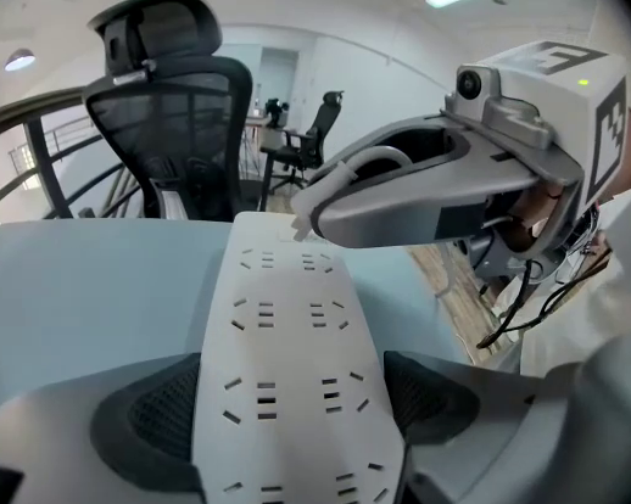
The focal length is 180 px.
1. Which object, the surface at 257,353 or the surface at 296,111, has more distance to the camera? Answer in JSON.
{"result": "surface at 296,111"}
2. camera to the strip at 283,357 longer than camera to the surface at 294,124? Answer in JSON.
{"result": false}
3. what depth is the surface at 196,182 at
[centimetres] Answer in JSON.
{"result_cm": 53.2}
